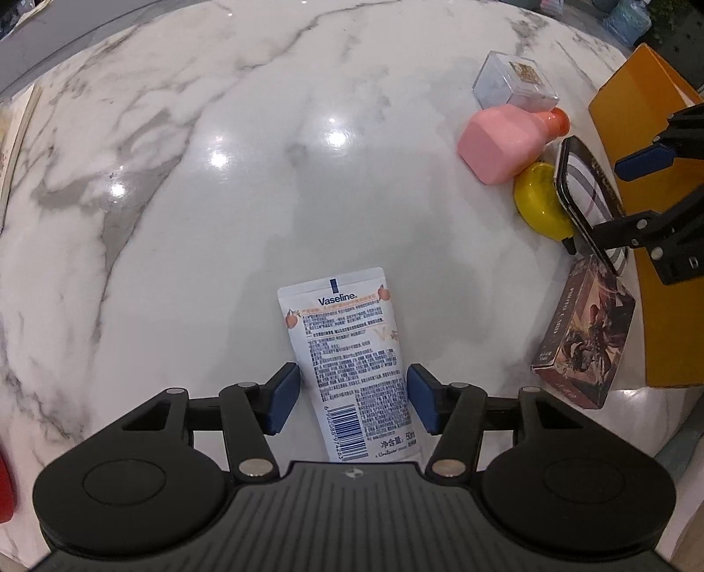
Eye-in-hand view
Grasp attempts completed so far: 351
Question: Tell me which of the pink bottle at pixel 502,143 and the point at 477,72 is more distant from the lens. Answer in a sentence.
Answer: Between the pink bottle at pixel 502,143 and the point at 477,72, the greater distance from the camera belongs to the point at 477,72.

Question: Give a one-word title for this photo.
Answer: Tabletop

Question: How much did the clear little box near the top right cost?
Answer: The photo can't tell us what the clear little box cost.

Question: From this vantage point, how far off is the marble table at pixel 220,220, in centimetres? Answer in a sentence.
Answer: From where the picture was taken, the marble table at pixel 220,220 is about 17.8 cm away.

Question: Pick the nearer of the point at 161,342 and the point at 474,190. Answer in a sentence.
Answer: Depth-wise, of the point at 161,342 and the point at 474,190, the nearer is the point at 161,342.

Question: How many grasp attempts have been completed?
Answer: 351 grasp attempts

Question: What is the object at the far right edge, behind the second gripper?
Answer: It is an orange-yellow box.

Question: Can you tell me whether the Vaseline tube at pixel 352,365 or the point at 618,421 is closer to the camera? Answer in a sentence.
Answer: Comparing how far the Vaseline tube at pixel 352,365 and the point at 618,421 are from the camera, the nearer is the Vaseline tube at pixel 352,365.

